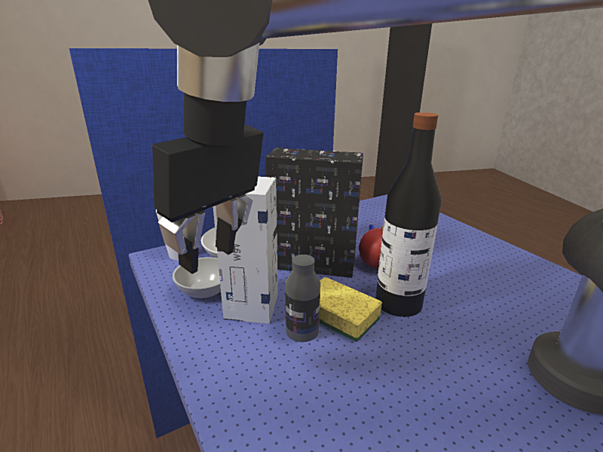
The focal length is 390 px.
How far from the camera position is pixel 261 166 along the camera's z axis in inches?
47.99

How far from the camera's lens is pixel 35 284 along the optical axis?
7.536 feet

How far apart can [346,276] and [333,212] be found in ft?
0.42

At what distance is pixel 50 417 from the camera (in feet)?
4.90

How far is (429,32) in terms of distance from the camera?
249.9 cm

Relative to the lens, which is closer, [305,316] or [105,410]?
[305,316]

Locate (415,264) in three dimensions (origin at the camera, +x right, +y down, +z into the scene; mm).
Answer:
(166, 55, 562)

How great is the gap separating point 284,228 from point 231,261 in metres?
0.16

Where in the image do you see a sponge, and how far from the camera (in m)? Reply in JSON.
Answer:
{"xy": [347, 309], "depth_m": 0.564}

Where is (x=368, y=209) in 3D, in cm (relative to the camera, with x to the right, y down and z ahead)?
(17.0, -4.1, 98.6)

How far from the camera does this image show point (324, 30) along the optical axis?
0.30m

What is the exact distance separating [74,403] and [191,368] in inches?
55.17

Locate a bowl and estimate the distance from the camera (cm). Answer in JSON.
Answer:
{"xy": [199, 279], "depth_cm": 67.9}

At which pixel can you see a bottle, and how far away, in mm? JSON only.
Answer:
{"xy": [410, 226], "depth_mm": 537}

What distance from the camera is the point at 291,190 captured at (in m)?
0.65

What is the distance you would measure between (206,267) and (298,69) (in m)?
0.73

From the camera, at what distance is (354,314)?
0.56 meters

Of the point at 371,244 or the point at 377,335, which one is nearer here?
the point at 377,335

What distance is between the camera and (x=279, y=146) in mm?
1224

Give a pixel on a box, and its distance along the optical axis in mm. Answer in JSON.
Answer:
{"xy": [316, 207], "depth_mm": 654}

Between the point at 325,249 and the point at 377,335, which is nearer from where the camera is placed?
the point at 377,335
